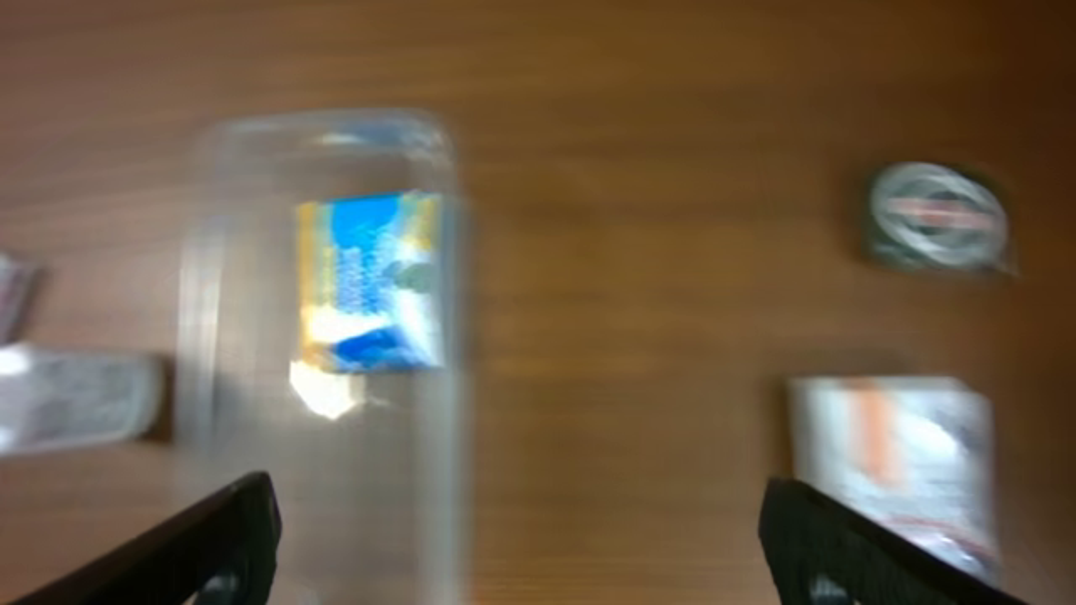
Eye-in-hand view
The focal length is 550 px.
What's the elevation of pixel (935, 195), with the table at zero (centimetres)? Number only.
2.8
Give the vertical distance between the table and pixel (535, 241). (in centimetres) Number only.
0.0
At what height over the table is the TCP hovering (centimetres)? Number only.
26.7
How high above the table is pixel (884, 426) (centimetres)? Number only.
1.9
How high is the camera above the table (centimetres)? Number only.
36.6
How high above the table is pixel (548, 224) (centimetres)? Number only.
0.0
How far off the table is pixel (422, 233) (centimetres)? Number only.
4.0
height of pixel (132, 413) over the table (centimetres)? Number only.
1.9
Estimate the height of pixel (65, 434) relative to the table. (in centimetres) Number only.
6.3
